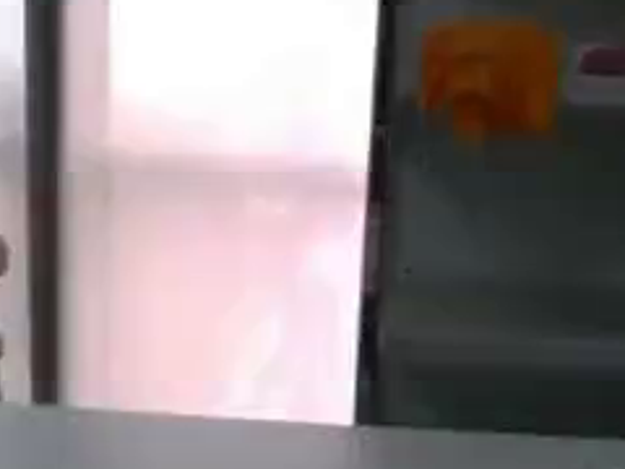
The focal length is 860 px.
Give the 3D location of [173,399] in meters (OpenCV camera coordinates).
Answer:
(-0.300, 0.361, 1.875)

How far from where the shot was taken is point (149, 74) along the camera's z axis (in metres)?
1.797

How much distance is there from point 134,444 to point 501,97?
0.718m

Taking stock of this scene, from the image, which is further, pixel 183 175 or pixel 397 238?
pixel 183 175

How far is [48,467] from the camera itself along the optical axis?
22.06 inches

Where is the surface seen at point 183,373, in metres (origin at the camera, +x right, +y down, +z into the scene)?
(-0.274, 0.302, 1.862)

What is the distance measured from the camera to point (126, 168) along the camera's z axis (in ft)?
5.993

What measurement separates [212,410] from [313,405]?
0.224 m

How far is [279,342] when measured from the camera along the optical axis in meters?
1.821

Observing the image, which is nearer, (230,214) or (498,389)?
(498,389)

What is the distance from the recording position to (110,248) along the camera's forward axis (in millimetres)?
1851

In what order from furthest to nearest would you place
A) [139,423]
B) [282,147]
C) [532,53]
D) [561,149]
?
[282,147], [561,149], [532,53], [139,423]

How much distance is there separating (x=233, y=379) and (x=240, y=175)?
434 millimetres

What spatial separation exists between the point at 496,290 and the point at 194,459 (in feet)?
3.131

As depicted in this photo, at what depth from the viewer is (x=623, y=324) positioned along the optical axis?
4.172ft

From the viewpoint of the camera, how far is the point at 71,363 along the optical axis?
189.5 centimetres

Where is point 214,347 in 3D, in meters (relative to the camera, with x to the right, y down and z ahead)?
(-0.205, 0.244, 1.843)

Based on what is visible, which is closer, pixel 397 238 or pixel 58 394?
pixel 397 238

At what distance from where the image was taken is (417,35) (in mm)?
1532

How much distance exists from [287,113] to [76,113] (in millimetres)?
442

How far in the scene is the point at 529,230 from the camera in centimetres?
152.7

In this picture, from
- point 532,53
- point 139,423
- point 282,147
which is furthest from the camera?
point 282,147

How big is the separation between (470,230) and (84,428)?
102.5 centimetres
